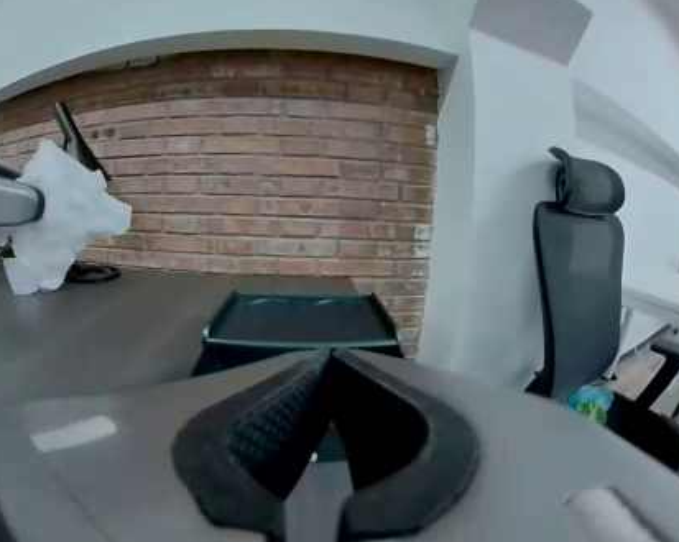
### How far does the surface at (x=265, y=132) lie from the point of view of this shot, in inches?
The camera is 24.7 in from the surface at (x=265, y=132).

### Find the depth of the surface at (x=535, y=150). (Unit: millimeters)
It's about 534 mm away.

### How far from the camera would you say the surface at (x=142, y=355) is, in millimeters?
About 326 mm.

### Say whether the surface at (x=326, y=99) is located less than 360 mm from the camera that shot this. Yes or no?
no

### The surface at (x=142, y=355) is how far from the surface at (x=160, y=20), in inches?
roughly 32.4 in

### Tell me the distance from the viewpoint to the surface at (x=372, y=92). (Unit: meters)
The surface at (x=372, y=92) sits about 0.625 m away.

